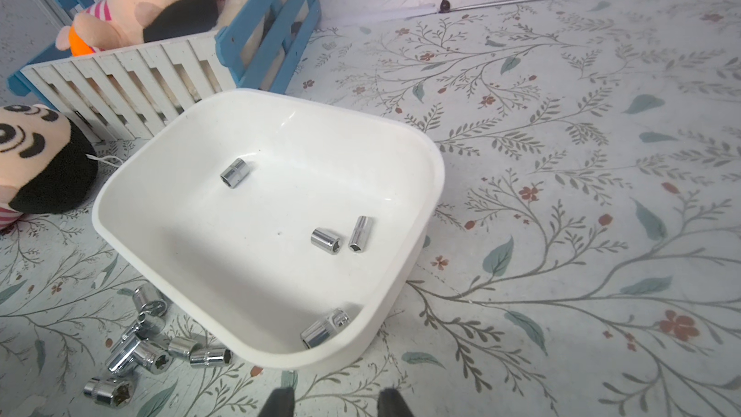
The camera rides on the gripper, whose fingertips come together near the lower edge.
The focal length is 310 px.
Tell me if the plush doll located at <18, 168> is further right than the fingers. Answer: no
Going 0.1 meters along the direction the fingers point: short of the plush doll located at <18, 168> still? Answer: yes
